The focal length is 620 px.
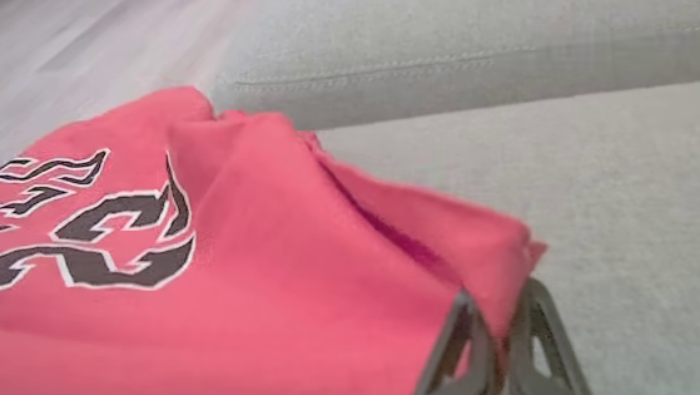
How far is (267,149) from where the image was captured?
198 millimetres

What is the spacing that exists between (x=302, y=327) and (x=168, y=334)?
0.134ft

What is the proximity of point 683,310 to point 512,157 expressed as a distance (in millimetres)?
113

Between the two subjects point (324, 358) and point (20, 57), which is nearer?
point (324, 358)

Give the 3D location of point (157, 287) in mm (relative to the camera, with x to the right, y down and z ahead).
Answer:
(-58, 28, 205)

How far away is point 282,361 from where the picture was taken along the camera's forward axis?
0.147 m

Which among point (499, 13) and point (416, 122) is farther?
point (499, 13)

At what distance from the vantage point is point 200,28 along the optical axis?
1.703m

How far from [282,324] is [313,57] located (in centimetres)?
36.4

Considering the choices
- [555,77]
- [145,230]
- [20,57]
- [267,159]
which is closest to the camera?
[267,159]

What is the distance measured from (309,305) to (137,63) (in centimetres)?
156.5

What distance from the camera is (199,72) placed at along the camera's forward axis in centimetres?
147.0

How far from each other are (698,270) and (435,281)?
9.5 cm

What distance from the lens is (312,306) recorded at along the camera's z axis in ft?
0.536

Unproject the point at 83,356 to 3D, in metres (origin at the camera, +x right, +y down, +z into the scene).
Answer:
(-0.065, 0.040, 0.168)

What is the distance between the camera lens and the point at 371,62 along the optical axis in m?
0.478

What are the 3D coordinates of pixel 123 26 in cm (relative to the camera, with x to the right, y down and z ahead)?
(-58.9, -45.1, 186.9)

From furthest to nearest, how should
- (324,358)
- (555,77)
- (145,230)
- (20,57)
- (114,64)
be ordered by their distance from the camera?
(20,57)
(114,64)
(555,77)
(145,230)
(324,358)

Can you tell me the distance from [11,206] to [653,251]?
0.900 feet

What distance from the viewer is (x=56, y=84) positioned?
1.642 meters

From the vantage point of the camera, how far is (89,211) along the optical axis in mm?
286

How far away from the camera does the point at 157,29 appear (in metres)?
1.784

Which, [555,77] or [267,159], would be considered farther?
[555,77]
